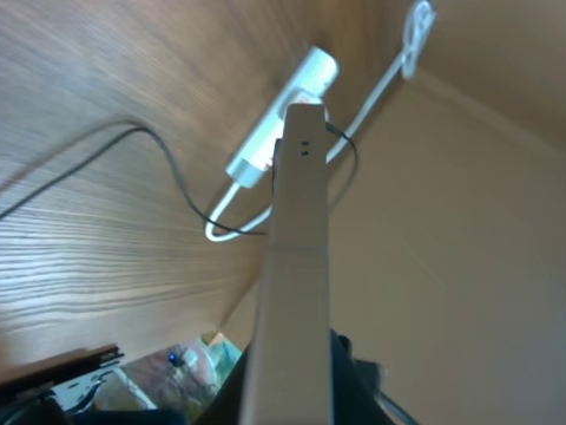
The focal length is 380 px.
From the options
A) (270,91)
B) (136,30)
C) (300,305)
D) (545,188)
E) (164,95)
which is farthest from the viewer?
(545,188)

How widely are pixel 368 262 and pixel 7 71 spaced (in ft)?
2.41

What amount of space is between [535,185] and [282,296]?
0.87m

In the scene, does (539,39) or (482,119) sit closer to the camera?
(539,39)

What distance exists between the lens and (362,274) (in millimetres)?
850

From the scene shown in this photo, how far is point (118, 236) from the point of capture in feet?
1.38

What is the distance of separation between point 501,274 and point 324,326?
2.699 ft

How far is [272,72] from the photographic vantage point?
45.2 centimetres

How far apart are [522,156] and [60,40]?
0.83 m

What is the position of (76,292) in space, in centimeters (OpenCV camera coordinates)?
(-22.7, 8.8, 42.7)

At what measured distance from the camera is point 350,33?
21.07 inches

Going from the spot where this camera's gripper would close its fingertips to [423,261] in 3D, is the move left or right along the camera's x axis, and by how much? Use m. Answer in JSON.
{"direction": "right", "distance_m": 0.301}

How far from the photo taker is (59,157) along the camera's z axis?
30.4 cm

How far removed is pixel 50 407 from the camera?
0.45 metres

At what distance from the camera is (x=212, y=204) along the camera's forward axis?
539mm

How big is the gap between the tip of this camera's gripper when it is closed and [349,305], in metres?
0.79

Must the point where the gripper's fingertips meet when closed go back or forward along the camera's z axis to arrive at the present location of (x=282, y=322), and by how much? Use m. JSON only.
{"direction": "back", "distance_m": 0.024}

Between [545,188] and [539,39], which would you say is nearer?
[539,39]

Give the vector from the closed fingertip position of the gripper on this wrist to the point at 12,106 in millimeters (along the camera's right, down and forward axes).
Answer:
(-179, -103, 159)

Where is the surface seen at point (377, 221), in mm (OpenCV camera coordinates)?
(214, 20, 851)

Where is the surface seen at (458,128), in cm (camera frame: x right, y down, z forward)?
(38.4, -18.5, 82.1)

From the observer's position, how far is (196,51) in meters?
0.34

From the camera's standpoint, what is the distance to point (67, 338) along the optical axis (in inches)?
18.56

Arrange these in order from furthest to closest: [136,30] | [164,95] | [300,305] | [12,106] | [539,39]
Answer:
1. [539,39]
2. [164,95]
3. [136,30]
4. [12,106]
5. [300,305]

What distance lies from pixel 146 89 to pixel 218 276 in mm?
461

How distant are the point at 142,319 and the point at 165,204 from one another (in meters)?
0.24

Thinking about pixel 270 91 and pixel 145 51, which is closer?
pixel 145 51
